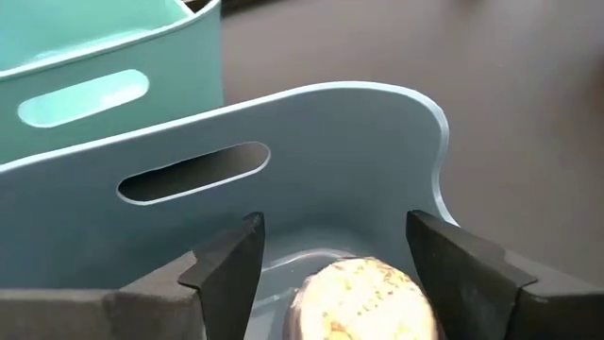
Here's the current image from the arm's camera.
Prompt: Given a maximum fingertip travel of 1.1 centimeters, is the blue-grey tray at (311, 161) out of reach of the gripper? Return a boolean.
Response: true

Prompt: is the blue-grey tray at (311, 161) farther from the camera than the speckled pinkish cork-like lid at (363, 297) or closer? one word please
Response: farther

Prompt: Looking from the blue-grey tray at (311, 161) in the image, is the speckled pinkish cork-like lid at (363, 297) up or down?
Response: down

